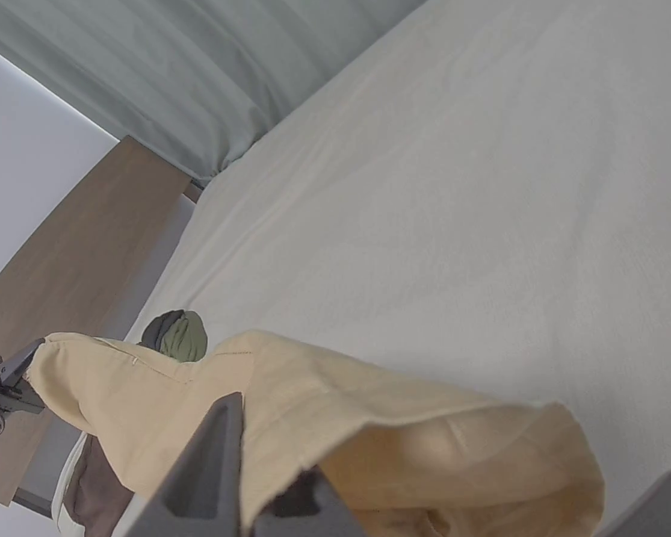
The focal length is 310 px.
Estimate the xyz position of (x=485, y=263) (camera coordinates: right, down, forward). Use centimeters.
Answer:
(13.0, -0.2, 27.2)

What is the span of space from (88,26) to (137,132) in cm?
52.4

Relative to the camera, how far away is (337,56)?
0.963 m

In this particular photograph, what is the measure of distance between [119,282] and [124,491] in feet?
2.611

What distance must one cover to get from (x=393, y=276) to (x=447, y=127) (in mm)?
228

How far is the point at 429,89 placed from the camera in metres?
0.486

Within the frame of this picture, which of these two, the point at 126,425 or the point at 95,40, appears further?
the point at 95,40

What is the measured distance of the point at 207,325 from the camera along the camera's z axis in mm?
560

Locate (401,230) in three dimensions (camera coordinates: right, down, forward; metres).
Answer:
(0.076, -0.042, 0.366)

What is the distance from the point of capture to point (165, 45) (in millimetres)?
873

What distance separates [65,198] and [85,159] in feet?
0.993

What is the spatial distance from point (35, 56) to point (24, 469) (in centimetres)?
165.0

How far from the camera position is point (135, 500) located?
14.58 inches

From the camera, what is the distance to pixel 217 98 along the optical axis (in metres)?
1.067

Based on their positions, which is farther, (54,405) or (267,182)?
(267,182)

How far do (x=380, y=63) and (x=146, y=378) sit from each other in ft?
2.801

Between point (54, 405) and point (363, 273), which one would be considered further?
point (363, 273)

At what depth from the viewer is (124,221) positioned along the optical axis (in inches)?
40.68

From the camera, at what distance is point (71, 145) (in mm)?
990

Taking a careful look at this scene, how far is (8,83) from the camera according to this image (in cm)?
75.3

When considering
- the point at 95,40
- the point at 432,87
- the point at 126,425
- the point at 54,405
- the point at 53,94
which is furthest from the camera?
the point at 53,94

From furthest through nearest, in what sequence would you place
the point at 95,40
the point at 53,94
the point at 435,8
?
1. the point at 53,94
2. the point at 95,40
3. the point at 435,8

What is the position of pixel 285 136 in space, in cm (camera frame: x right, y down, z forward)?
(-14.8, -42.8, 95.7)
